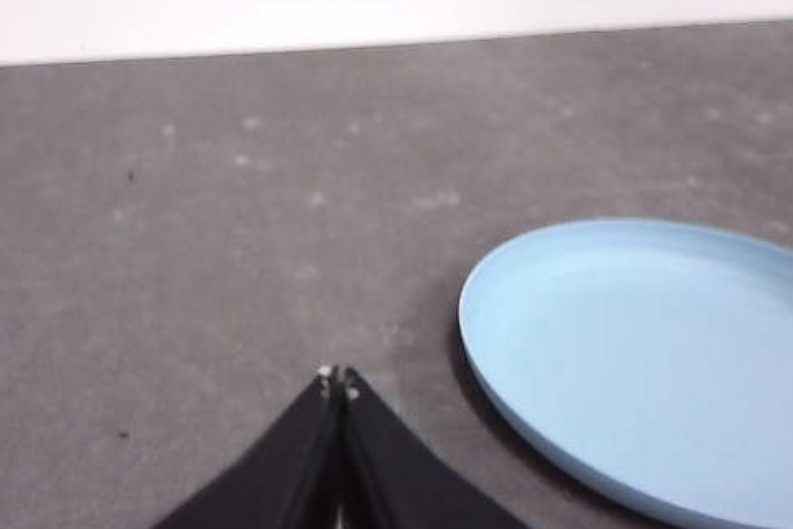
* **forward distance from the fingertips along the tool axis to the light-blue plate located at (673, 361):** 0.176 m.
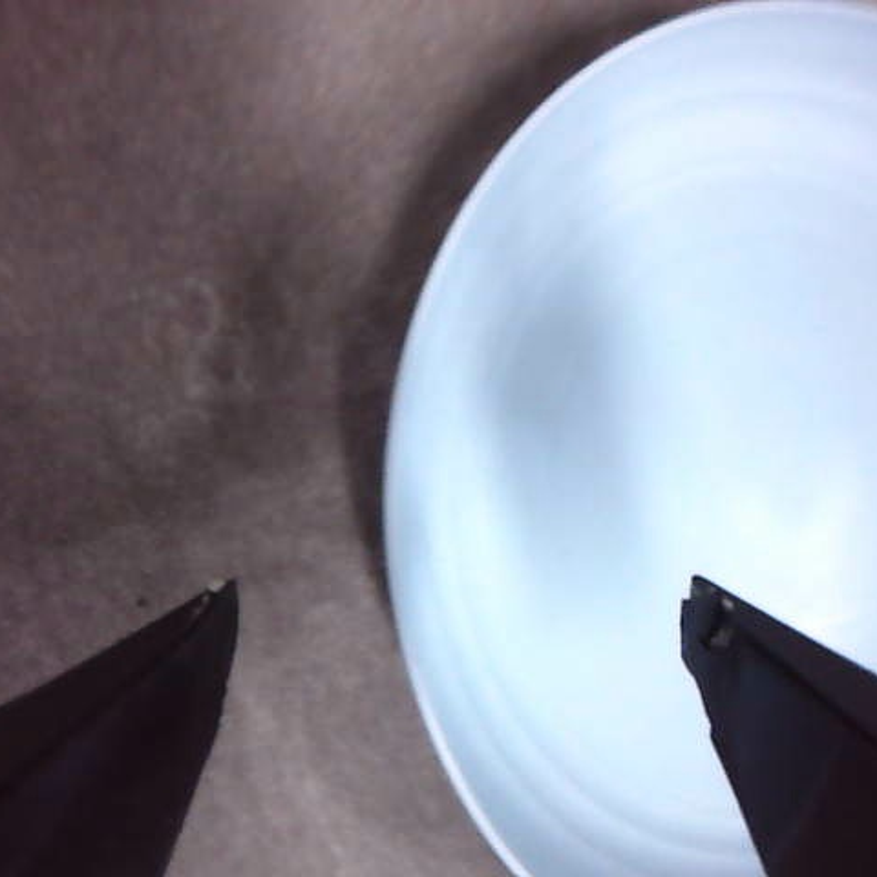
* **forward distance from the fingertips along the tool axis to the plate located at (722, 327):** 0.060 m.
